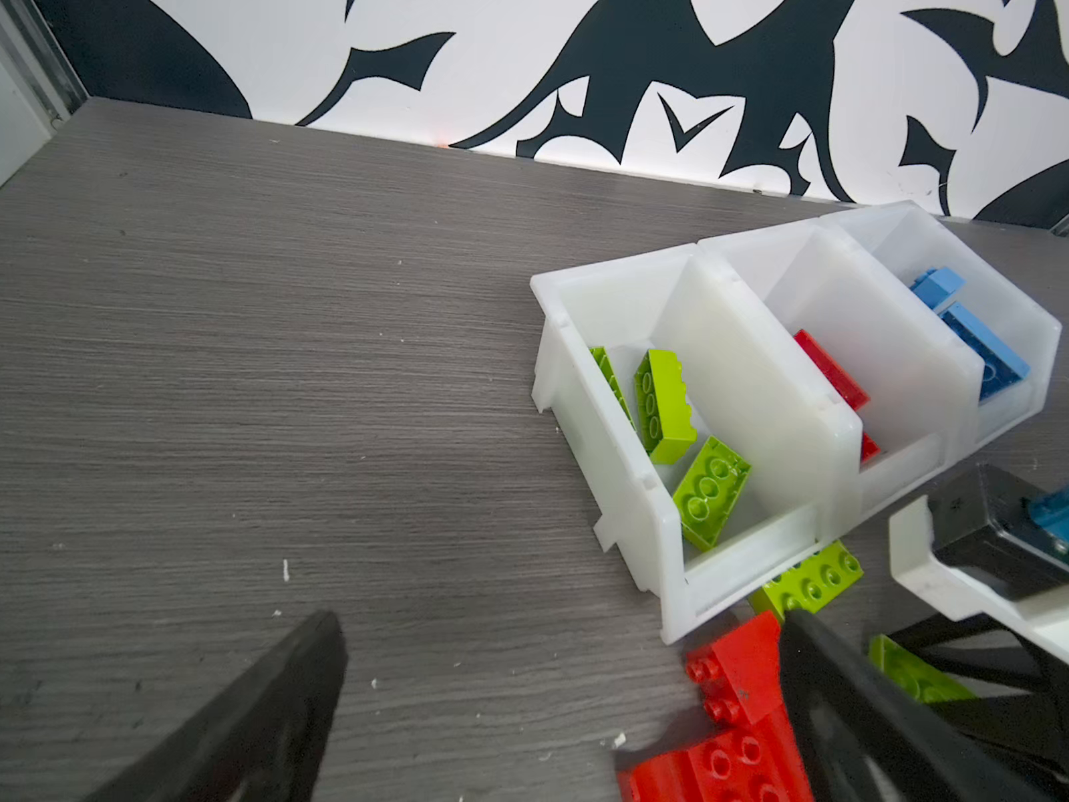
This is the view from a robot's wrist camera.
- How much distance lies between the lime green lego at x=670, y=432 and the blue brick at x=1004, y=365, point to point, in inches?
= 10
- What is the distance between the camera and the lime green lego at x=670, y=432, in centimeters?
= 27
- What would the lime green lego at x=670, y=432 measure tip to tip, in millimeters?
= 68
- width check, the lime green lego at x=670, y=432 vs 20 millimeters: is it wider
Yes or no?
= Yes.
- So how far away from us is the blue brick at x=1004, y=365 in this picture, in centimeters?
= 32
